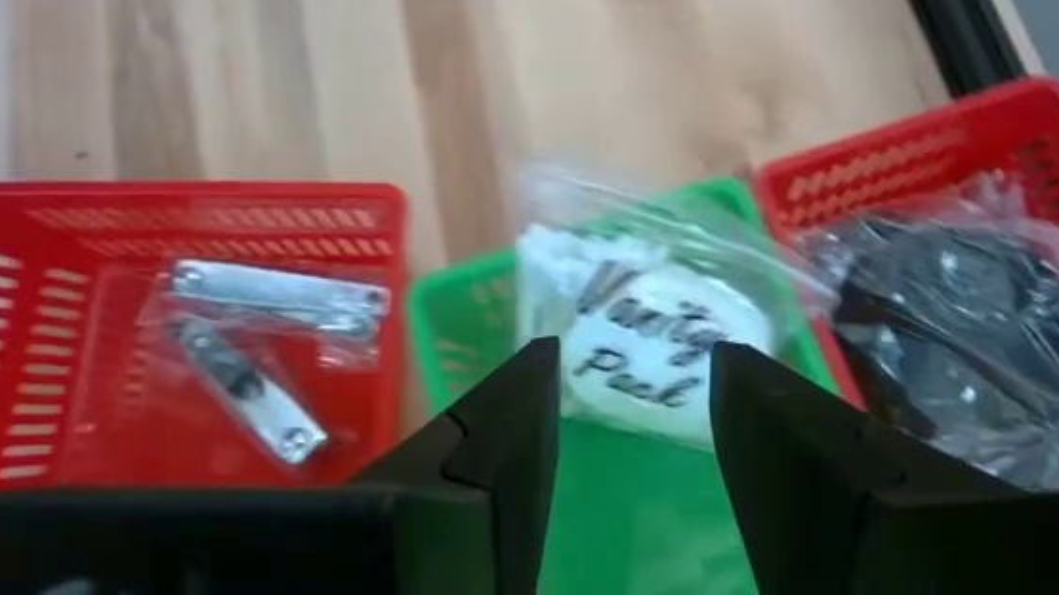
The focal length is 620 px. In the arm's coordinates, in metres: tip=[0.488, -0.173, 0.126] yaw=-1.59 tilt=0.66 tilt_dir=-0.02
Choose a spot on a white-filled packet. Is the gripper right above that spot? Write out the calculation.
White-filled packet: pixel (632, 332)
Going straight down, the gripper lands at: (610, 398)
Error right in the image ~ 0.005 m
Error up in the image ~ 0.017 m
Image right, in the arm's axes = (cos(yaw), sin(yaw)) = (cos(-1.59), sin(-1.59)) = (-0.019, -1.000)
Image up, in the arm's axes = (-sin(yaw), cos(yaw)) = (1.000, -0.019)
Move = error right * image right + error up * image up = 0.005 * (-0.019, -1.000) + 0.017 * (1.000, -0.019) = (0.017, -0.005) m
Target = tip + move = (0.488, -0.173) + (0.017, -0.005) = (0.505, -0.178) m
Distance to move = sqrt(0.017**2 + (-0.005)**2) = 0.018 m
Lined up (within 0.02 m)? 0.018 < 0.02, so yes
